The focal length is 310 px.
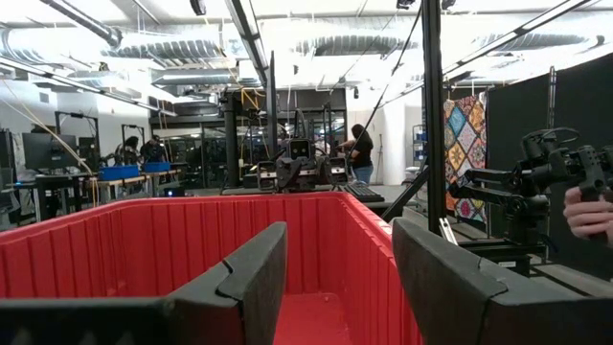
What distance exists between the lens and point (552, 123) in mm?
2614

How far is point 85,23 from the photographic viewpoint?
3.422m

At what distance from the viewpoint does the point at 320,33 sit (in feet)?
12.475

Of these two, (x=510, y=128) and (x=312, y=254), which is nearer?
(x=312, y=254)

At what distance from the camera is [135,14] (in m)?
3.703

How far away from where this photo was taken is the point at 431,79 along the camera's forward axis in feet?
2.554

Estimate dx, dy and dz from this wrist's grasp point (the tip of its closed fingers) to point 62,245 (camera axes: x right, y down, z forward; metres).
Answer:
(-0.335, 0.074, 0.295)

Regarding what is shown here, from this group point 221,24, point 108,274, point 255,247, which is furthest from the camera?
point 221,24

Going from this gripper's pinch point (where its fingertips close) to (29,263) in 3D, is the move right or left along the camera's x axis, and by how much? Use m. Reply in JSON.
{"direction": "left", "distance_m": 0.333}

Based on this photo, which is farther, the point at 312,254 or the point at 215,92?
the point at 215,92

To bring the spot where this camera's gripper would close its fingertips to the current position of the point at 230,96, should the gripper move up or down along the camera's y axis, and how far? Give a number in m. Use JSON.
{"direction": "up", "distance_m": 0.342}

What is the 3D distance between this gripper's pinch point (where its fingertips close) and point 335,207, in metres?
0.461

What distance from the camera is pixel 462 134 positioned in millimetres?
3792

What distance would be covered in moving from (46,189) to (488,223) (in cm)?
490.2

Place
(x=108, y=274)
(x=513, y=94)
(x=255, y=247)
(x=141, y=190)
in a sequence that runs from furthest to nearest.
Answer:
(x=141, y=190)
(x=513, y=94)
(x=108, y=274)
(x=255, y=247)

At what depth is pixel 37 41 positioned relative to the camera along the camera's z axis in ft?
12.181

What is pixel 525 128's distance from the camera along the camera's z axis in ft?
9.573

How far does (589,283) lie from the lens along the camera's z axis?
2337 mm

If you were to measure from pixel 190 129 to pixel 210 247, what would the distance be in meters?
5.596

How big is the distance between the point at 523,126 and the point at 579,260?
124.6 centimetres

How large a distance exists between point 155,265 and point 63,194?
396.4 centimetres

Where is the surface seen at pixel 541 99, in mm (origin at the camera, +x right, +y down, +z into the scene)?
(2086, -684, 2749)

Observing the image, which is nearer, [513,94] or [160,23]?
[513,94]

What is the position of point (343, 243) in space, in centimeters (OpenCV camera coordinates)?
(5.9, 11.7, 53.2)

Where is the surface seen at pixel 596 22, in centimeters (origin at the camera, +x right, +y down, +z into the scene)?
(353.7, -188.3, 379.1)

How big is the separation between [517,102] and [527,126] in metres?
0.283

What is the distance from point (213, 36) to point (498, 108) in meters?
3.395
